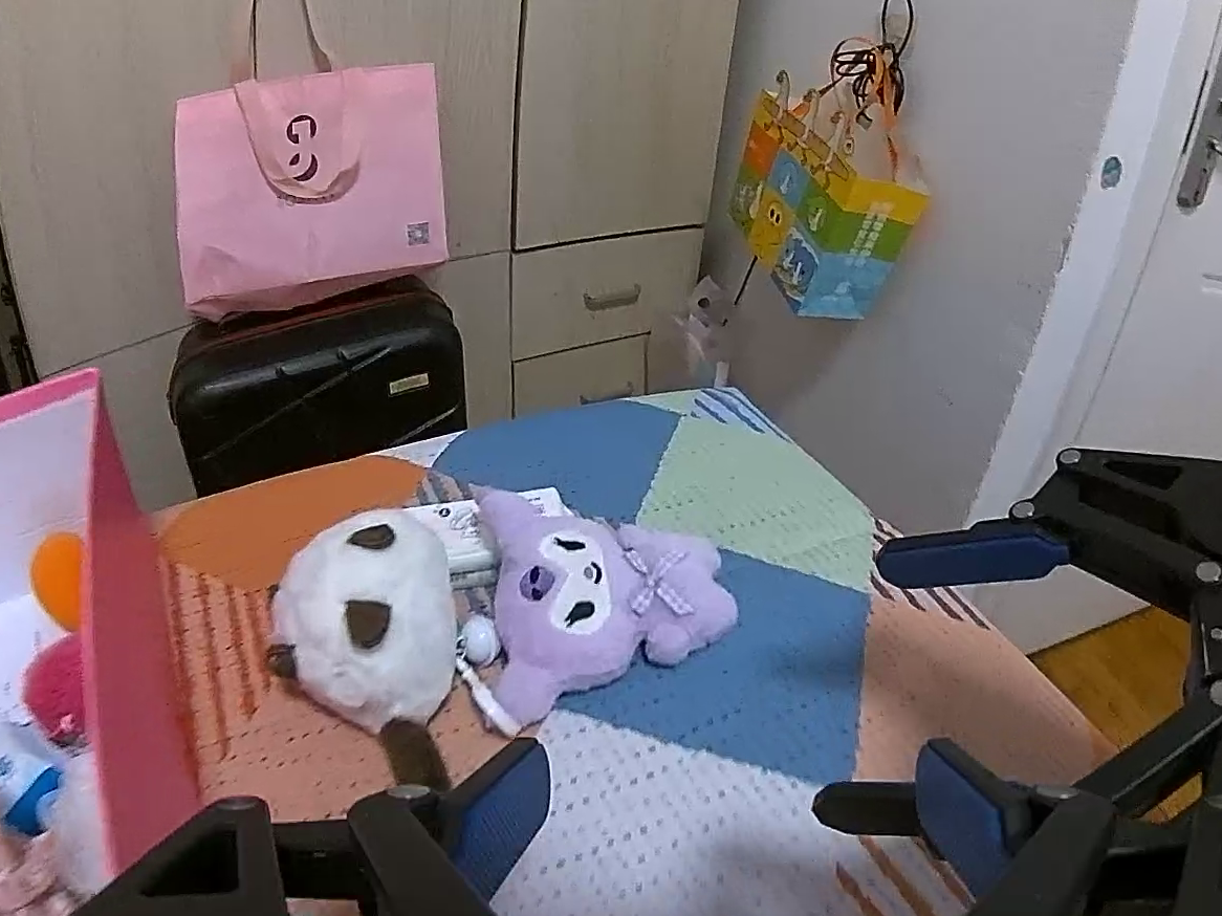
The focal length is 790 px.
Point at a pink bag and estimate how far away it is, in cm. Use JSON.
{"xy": [310, 180], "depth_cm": 69.1}
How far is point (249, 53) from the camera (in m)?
0.623
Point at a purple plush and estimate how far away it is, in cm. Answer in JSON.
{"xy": [585, 591], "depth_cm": 30.6}
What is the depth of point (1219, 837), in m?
0.077
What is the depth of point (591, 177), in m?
1.023
